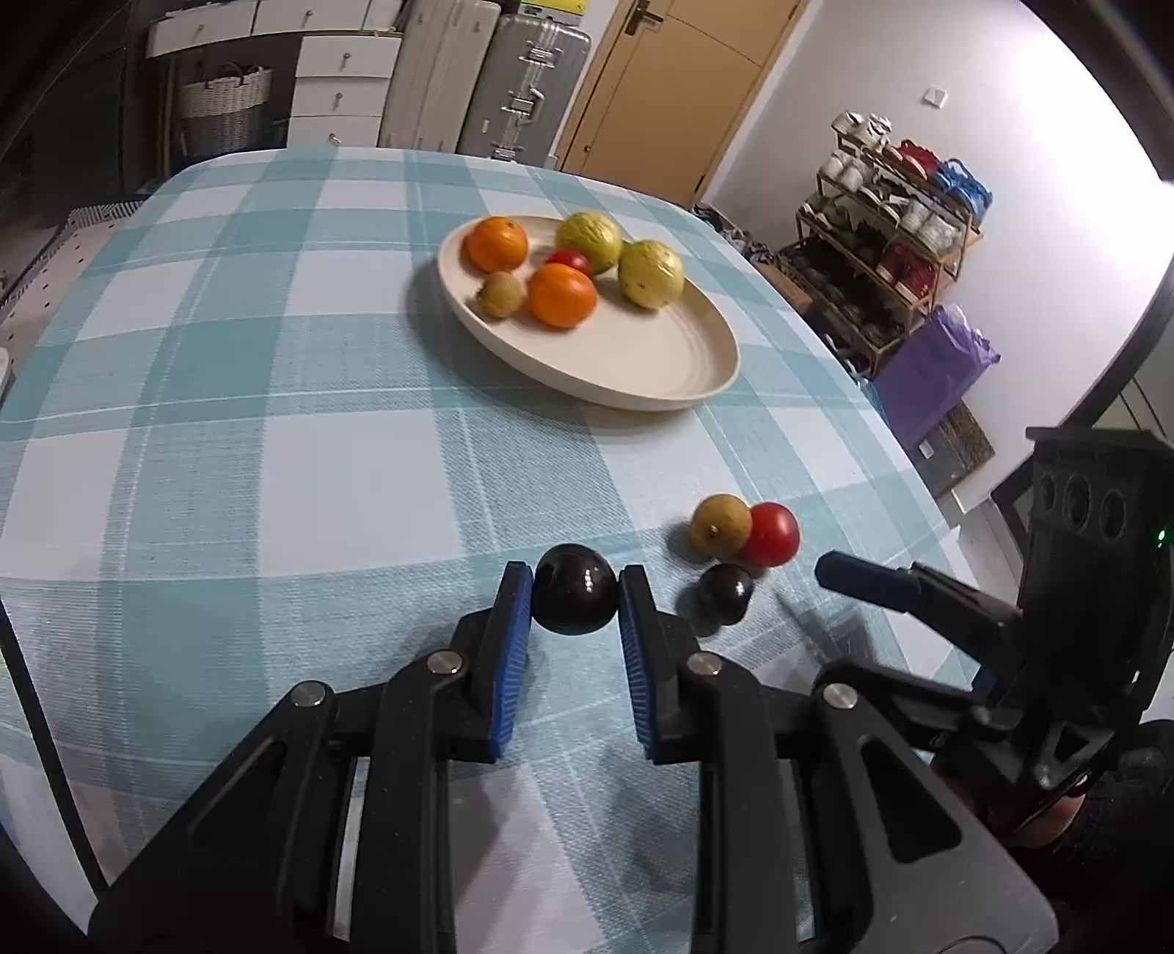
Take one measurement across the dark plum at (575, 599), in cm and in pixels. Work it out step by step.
Real size ≈ 2.5 cm
Endpoints: (574, 636), (577, 544)
Size in pixels = √((577 − 574)² + (636 − 544)²) = 92 px
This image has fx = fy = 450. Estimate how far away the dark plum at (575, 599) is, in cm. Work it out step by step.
Depth = focal length × real size / size in pixels = 450 × 2.5 / 92 = 12.2 cm
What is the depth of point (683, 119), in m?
1.977
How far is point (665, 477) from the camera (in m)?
0.224
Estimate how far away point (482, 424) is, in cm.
20.4
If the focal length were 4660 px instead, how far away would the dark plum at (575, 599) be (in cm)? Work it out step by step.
Depth = focal length × real size / size in pixels = 4660 × 2.5 / 92 = 126.6 cm
